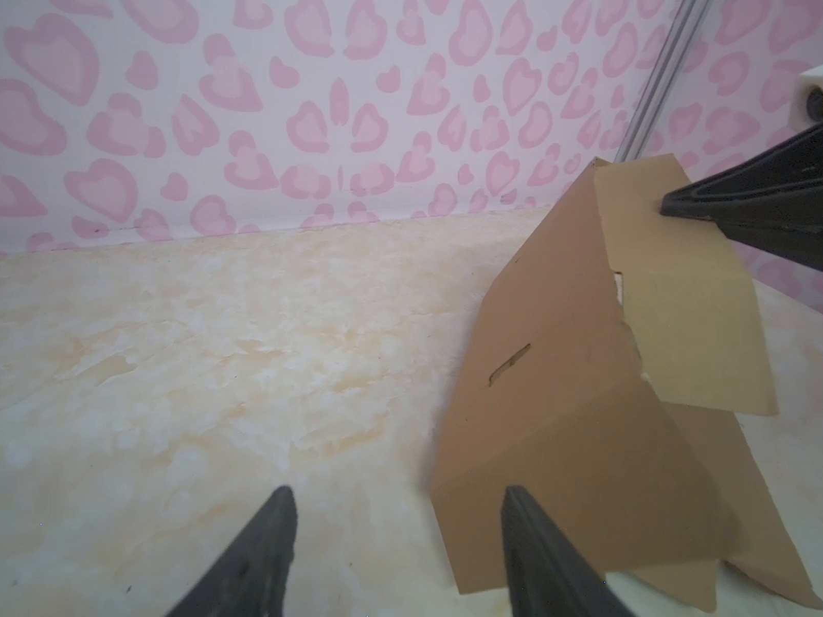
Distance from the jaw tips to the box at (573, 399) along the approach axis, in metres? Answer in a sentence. The approach depth from the fingertips to the box at (573, 399) is about 0.046 m.
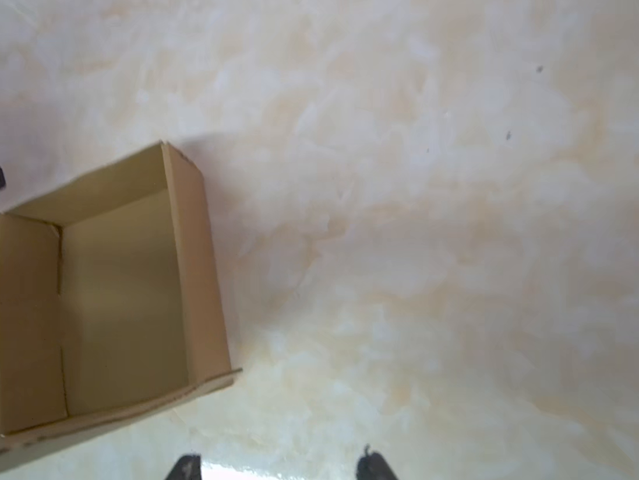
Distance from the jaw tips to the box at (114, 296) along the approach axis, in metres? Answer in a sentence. The approach depth from the fingertips to the box at (114, 296) is about 0.202 m.
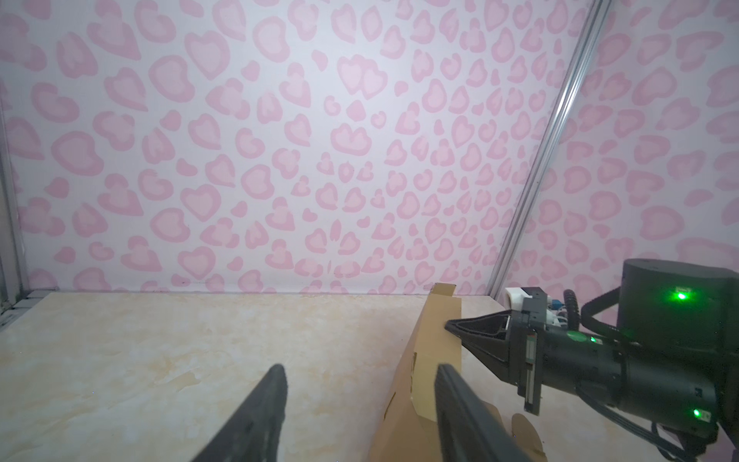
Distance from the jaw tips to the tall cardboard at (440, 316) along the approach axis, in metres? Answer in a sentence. The approach depth from the fingertips to the tall cardboard at (440, 316) is about 0.198 m.
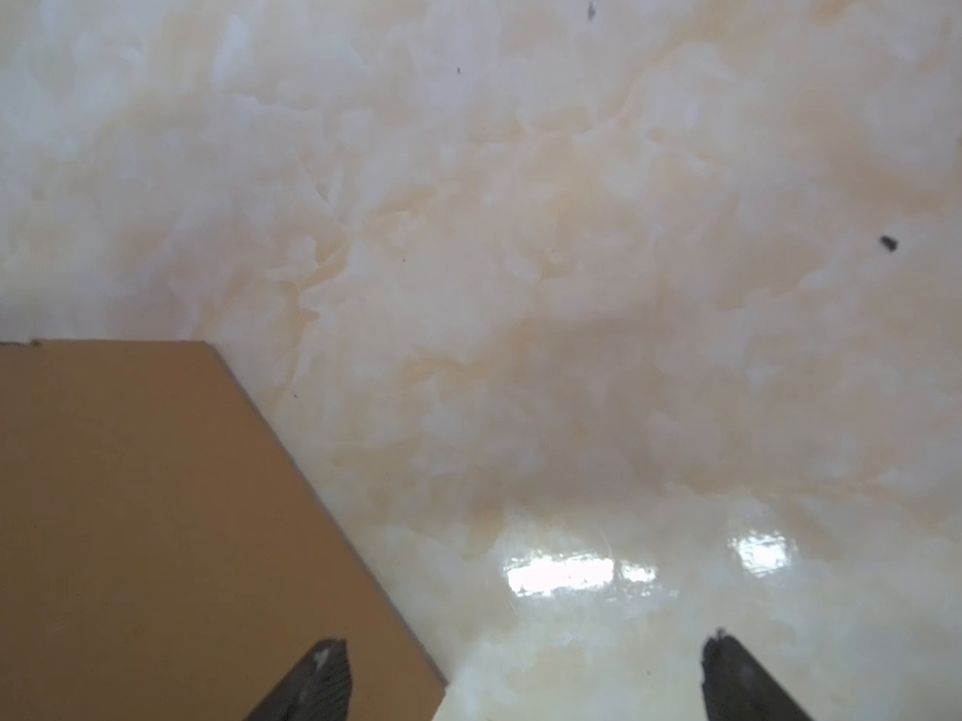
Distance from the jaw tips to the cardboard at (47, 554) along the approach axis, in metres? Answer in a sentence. The approach depth from the fingertips to the cardboard at (47, 554) is about 0.016 m.
